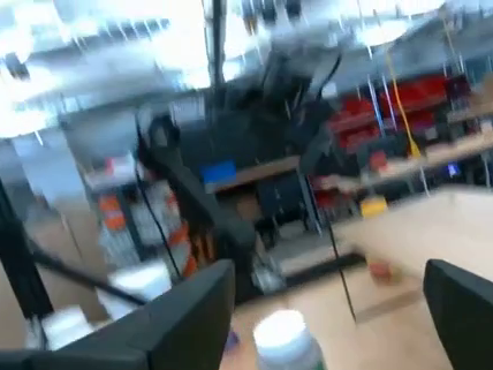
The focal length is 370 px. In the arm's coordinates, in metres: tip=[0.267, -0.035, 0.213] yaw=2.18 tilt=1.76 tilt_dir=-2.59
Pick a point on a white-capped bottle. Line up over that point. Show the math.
White-capped bottle: pixel (282, 345)
Going straight down, the gripper lands: below the picture
Error right in the picture: about -0.055 m
Error up in the picture: about 0.197 m
Picture right, in the arm's axes = (cos(yaw), sin(yaw)) = (cos(2.18), sin(2.18)) = (-0.572, 0.820)
Picture up, in the arm's axes = (-sin(yaw), cos(yaw)) = (-0.820, -0.572)
Move = error right * picture right + error up * picture up = -0.055 * (-0.572, 0.820) + 0.197 * (-0.820, -0.572) = (-0.130, -0.158) m
New position = tip + move = (0.267, -0.035) + (-0.130, -0.158) = (0.137, -0.193) m
Length of the move = sqrt((-0.130)^2 + (-0.158)^2) = 0.205 m
Lined up to begin with (within 0.02 m)? 0.205 >= 0.02, so no
